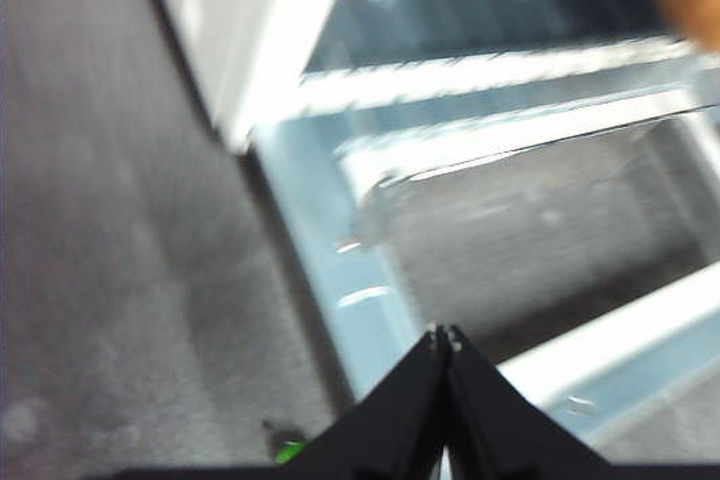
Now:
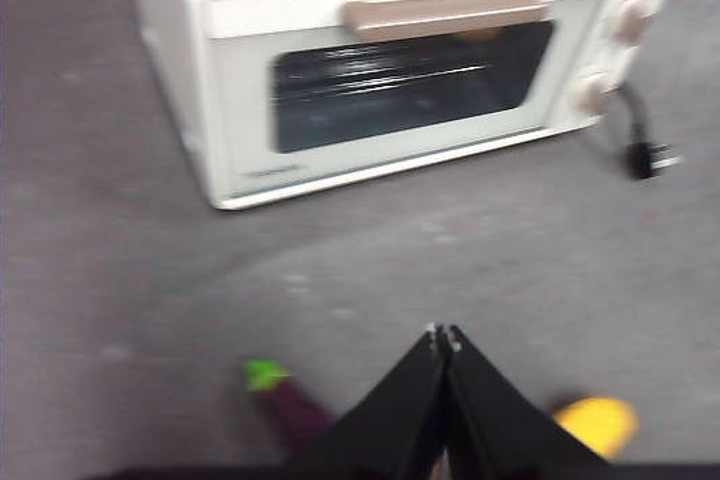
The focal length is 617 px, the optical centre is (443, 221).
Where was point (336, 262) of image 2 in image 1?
[408, 244]
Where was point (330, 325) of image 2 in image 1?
hidden
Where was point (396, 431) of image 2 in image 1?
on the gripper
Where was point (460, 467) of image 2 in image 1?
on the gripper
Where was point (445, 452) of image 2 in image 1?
on the gripper
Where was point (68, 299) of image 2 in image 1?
out of view
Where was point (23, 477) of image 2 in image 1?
out of view
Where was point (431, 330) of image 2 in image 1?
on the gripper
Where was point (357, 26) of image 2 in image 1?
out of view
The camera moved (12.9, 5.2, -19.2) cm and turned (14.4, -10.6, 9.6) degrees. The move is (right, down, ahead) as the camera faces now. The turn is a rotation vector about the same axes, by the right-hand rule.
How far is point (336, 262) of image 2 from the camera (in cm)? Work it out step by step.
In image 1: (408, 244)
Lens distortion: small
With the camera's turn undone = (408, 244) rotated by (-14.4, 10.6, -9.6) degrees = (542, 401)
Shift in x = 542 − 336 = 206 px
Pixels from centre = 542 − 443 = 99 px
Depth = (focal length × move right − pixels from centre × move ahead) ÷ shift = (617 × 12.9 − 99 × (-19.2)) ÷ 206 = (7959.3 − (-1900.8)) ÷ 206 = 9860.1 ÷ 206 = 47.9 cm
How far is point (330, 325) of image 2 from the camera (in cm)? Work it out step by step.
In image 1: hidden, so can't triangulate
Depth by eye ≈ 44.3 cm
